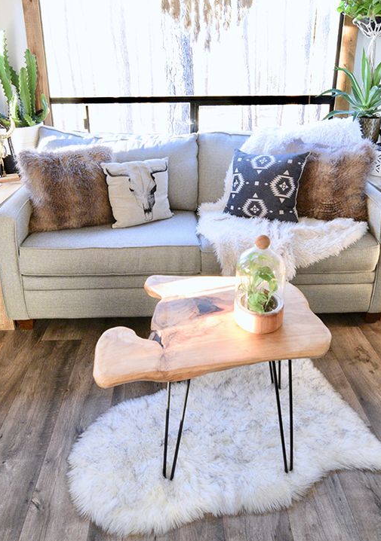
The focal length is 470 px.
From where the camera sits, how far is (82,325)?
2595mm

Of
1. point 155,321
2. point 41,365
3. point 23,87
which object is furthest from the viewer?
point 23,87

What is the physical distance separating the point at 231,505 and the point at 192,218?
1521 millimetres

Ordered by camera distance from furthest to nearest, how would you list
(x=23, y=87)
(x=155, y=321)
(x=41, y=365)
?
(x=23, y=87) → (x=41, y=365) → (x=155, y=321)

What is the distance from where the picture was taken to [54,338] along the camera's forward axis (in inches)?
98.1

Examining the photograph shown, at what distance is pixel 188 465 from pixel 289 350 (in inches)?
22.6

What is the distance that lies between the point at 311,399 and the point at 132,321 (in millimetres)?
1058

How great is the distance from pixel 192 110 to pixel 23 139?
3.73 ft

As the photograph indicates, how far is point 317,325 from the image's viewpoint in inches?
64.2

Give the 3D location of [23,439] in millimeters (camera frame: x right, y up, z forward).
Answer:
(-643, -643, 1881)

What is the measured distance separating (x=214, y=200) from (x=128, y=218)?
59 cm

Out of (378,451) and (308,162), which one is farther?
(308,162)

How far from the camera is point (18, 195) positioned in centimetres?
247

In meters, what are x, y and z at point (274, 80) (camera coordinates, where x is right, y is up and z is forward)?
(0.57, 1.29, 3.09)

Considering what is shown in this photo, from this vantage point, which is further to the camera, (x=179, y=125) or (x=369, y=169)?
(x=179, y=125)

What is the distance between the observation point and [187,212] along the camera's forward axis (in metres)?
2.81

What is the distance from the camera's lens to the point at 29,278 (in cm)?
236

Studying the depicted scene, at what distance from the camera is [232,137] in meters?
2.84

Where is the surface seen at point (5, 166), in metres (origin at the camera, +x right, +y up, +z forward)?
(-1.16, 0.65, 2.90)

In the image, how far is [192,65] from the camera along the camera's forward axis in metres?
3.05

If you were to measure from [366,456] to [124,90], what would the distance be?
2553 millimetres

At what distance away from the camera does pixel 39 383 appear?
2.18 m

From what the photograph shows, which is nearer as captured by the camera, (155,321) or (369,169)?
(155,321)
